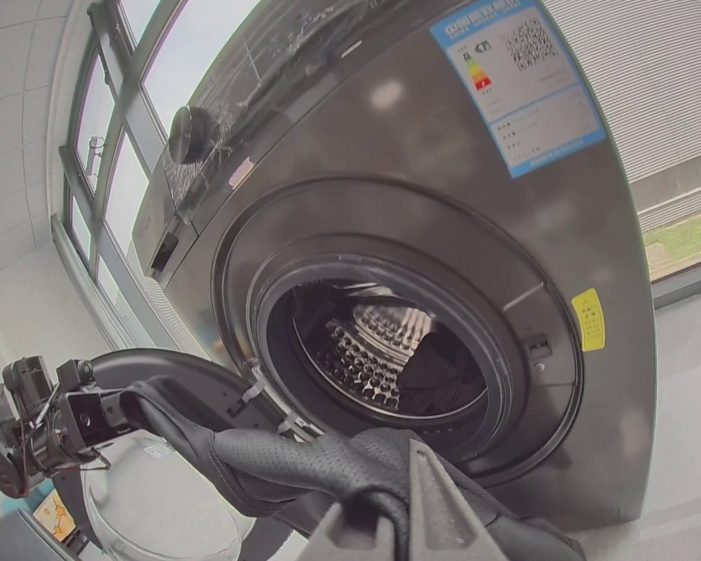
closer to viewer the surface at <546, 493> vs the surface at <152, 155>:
surface at <546, 493>
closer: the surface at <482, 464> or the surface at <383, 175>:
surface at <383, 175>
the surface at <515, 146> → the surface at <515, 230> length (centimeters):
5.6
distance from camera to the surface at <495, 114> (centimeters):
14.0
